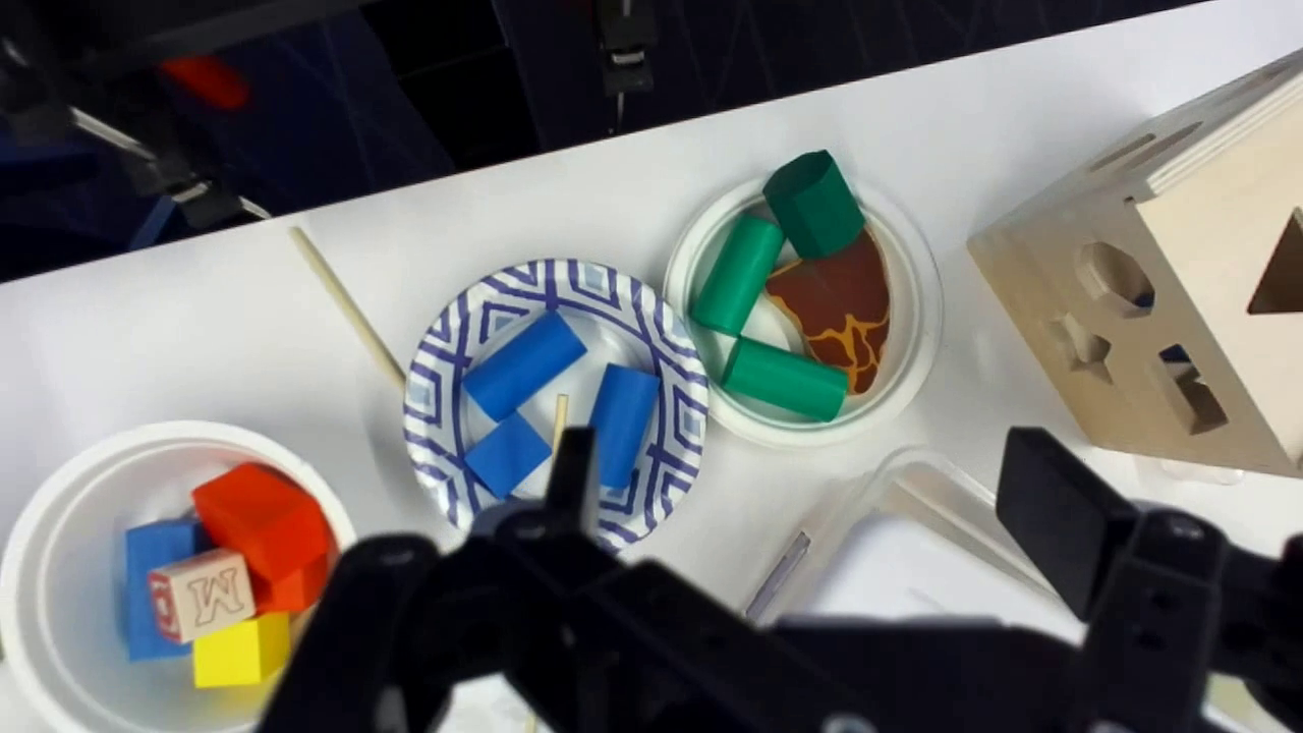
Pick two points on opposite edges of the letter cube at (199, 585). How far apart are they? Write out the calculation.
Physical size ≈ 3.4 cm
Opposite edges: (190, 558), (215, 632)
Size in the image = √((215 - 190)² + (632 - 558)²) = 78 px
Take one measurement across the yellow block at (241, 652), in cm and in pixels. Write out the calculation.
Physical size ≈ 3.0 cm
Opposite edges: (239, 622), (244, 685)
Size in the image = √((244 - 239)² + (685 - 622)²) = 63 px
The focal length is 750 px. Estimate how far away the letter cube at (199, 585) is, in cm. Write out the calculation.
Distance from the camera = focal length × physical size / size in the image = 750 × 3.4 / 78 = 32.7 cm
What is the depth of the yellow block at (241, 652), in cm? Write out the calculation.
Distance from the camera = focal length × physical size / size in the image = 750 × 3.0 / 63 = 35.7 cm
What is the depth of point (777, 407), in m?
0.415
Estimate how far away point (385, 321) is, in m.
0.400
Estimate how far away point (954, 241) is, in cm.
43.3
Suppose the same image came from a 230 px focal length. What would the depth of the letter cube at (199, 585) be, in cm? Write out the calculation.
Distance from the camera = focal length × physical size / size in the image = 230 × 3.4 / 78 = 10.0 cm
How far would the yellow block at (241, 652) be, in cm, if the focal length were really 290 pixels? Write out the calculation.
Distance from the camera = focal length × physical size / size in the image = 290 × 3.0 / 63 = 13.8 cm
